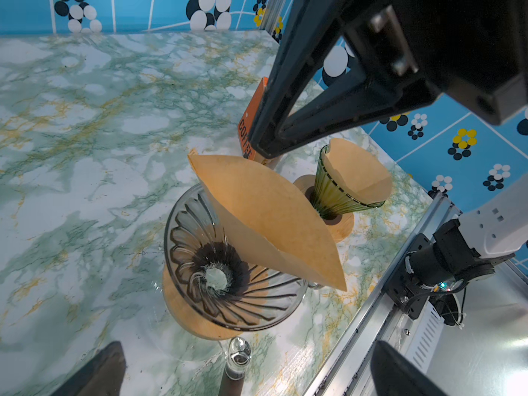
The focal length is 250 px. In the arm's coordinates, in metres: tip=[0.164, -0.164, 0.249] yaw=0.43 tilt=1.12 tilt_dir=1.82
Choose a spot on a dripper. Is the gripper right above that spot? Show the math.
Dripper: at (221, 281)
Going straight down, the gripper lands at: (169, 386)
Offset right in the image ≈ 0.024 m
Offset up in the image ≈ 0.075 m
Image right, in the arm's axes = (cos(yaw), sin(yaw)) = (cos(0.43), sin(0.43)) = (0.909, 0.417)
Image up, in the arm's axes = (-sin(yaw), cos(yaw)) = (-0.417, 0.909)
Move = offset right · image right + offset up · image up = 0.024 · (0.909, 0.417) + 0.075 · (-0.417, 0.909) = (-0.009, 0.078) m
Goal = tip + move = (0.164, -0.164) + (-0.009, 0.078) = (0.155, -0.086) m
Length of the move = √((-0.009)² + 0.078²) = 0.079 m
Lined up (within 0.02 m)? 0.079 ≥ 0.02, so no
